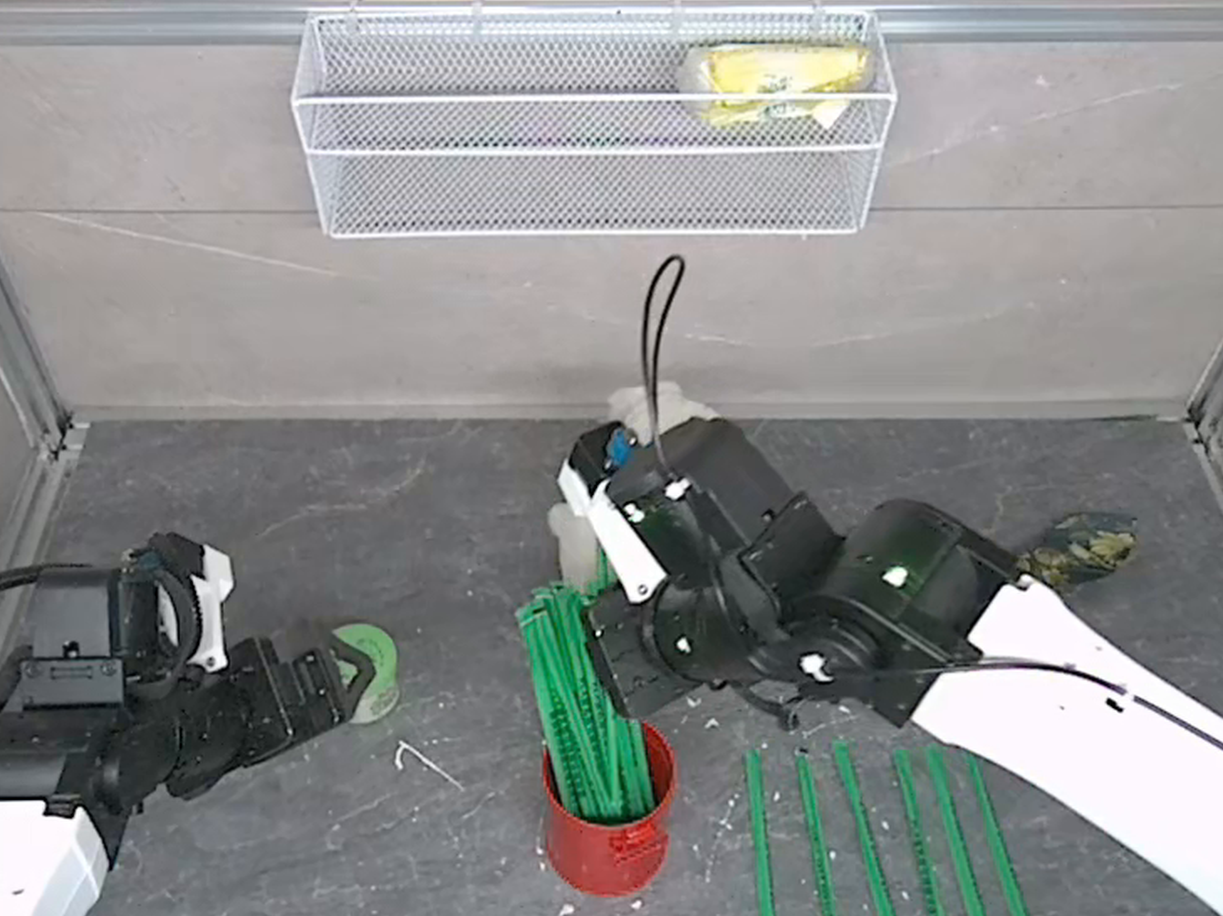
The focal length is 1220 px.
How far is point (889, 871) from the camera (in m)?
0.93
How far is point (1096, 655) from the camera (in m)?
0.48
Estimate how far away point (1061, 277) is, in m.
1.15
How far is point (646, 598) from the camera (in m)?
0.64
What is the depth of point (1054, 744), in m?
0.47
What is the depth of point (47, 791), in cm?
52.8
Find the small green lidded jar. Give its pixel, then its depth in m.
(371, 641), 1.003 m
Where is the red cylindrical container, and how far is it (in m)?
(606, 859), 0.853 m
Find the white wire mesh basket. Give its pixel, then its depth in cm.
(759, 121), 90.8 cm
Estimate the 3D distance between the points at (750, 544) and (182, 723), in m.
0.33
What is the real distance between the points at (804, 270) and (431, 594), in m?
0.46
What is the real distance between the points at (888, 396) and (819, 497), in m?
0.14
